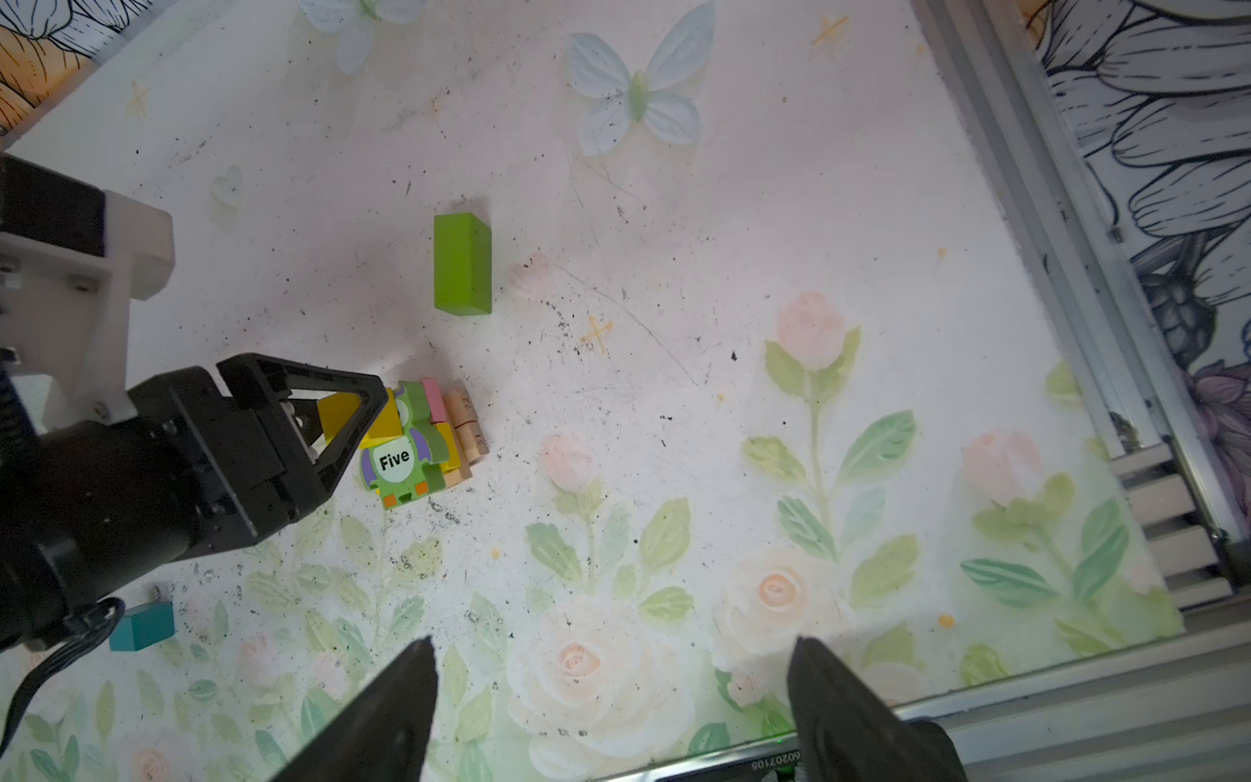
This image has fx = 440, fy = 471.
the lime-green wooden bar at column 464, row 265 - width: 39 mm
the teal wooden block at column 141, row 627/the lime-green wooden bar at column 464, row 265 farther from lens: the teal wooden block
